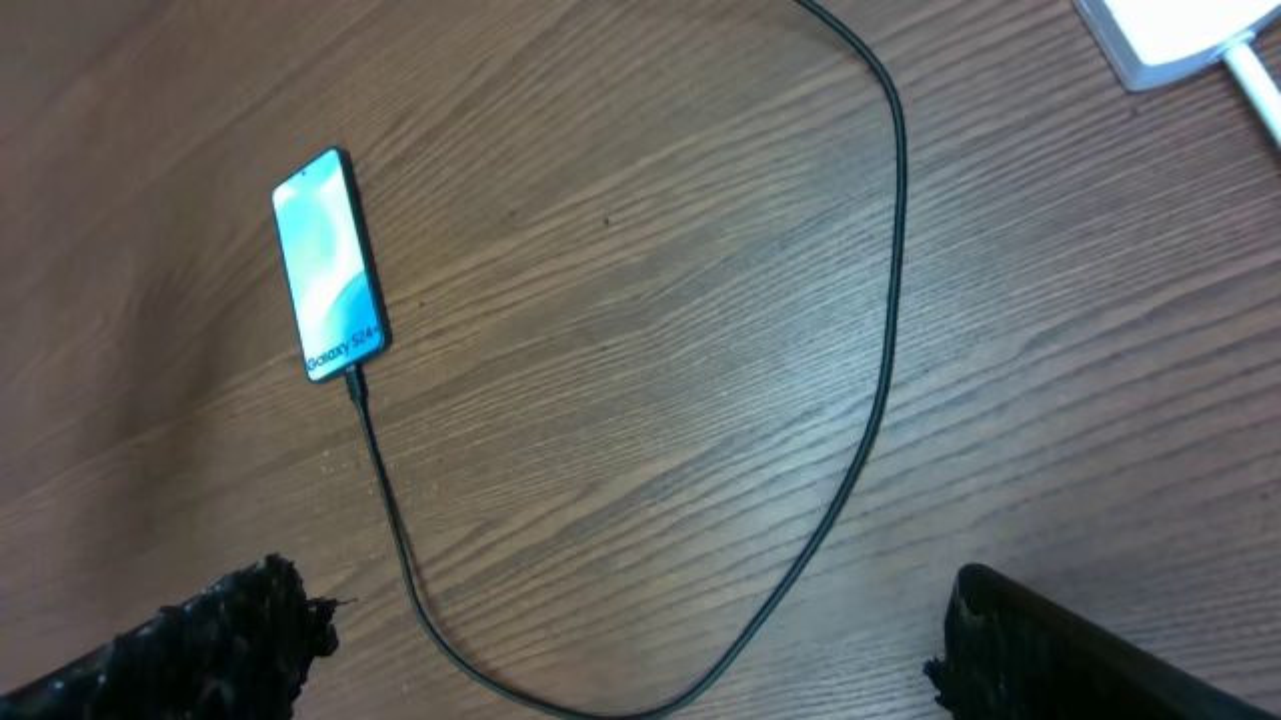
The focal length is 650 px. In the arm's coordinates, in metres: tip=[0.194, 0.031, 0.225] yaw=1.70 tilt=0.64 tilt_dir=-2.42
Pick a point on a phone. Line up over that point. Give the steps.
Phone: pixel (341, 313)
Going straight down, the gripper lands at: (825, 470)
Gap right in the picture ≈ -0.320 m
Gap up in the picture ≈ 0.093 m
Picture right, in the arm's axes = (cos(yaw), sin(yaw)) = (cos(1.70), sin(1.70)) = (-0.129, 0.992)
Picture up, in the arm's axes = (-sin(yaw), cos(yaw)) = (-0.992, -0.129)
Move = gap right × picture right + gap up × picture up = -0.320 × (-0.129, 0.992) + 0.093 × (-0.992, -0.129) = (-0.051, -0.329) m
Goal = tip + move = (0.194, 0.031) + (-0.051, -0.329) = (0.143, -0.298) m
Distance to move = √((-0.051)² + (-0.329)²) = 0.333 m
Lined up before moving (within 0.02 m)? 0.333 ≥ 0.02, so no
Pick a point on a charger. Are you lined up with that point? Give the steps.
Charger: pixel (1163, 39)
Going straight down, the gripper lands at: (825, 470)
Gap right in the picture ≈ 0.134 m
Gap up in the picture ≈ 0.174 m
Picture right, in the arm's axes = (cos(yaw), sin(yaw)) = (cos(1.70), sin(1.70)) = (-0.129, 0.992)
Picture up, in the arm's axes = (-sin(yaw), cos(yaw)) = (-0.992, -0.129)
Move = gap right × picture right + gap up × picture up = 0.134 × (-0.129, 0.992) + 0.174 × (-0.992, -0.129) = (-0.190, 0.110) m
Goal = tip + move = (0.194, 0.031) + (-0.190, 0.110) = (0.004, 0.141) m
Distance to move = √((-0.190)² + 0.110²) = 0.220 m
Lined up (within 0.02 m)? 0.220 ≥ 0.02, so no
